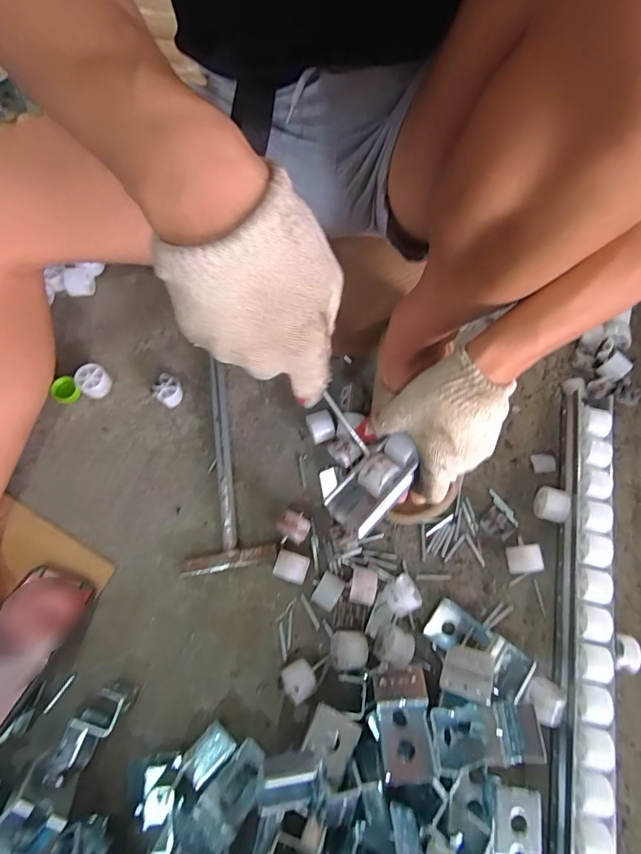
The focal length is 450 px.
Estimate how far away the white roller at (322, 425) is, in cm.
52.6
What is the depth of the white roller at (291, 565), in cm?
48.3
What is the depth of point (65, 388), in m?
0.540
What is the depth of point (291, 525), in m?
0.478
